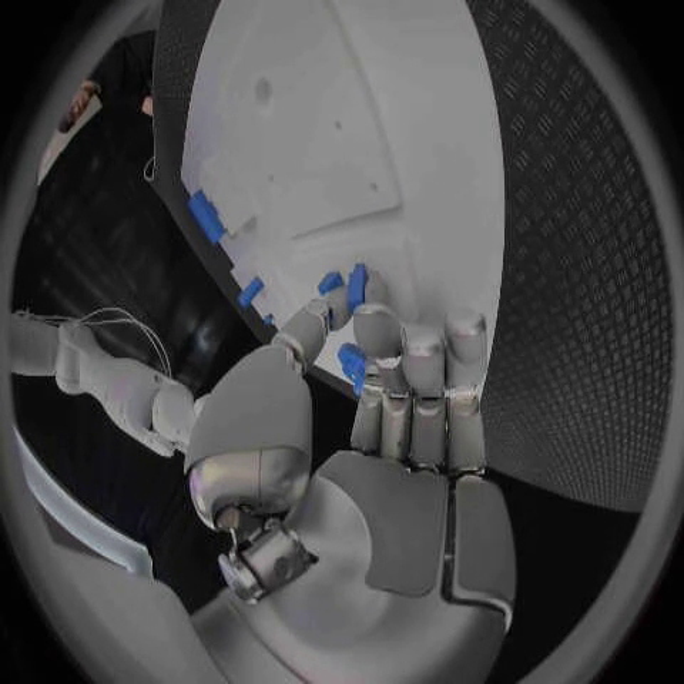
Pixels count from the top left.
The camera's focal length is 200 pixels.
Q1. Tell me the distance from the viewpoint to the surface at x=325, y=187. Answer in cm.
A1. 10.0 cm

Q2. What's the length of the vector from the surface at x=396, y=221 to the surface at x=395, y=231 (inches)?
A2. 0.2 in

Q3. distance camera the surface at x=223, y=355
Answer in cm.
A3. 62.8 cm

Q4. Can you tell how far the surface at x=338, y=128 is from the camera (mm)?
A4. 73 mm

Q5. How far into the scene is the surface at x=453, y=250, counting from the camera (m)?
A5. 0.088 m

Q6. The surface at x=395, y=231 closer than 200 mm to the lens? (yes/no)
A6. yes

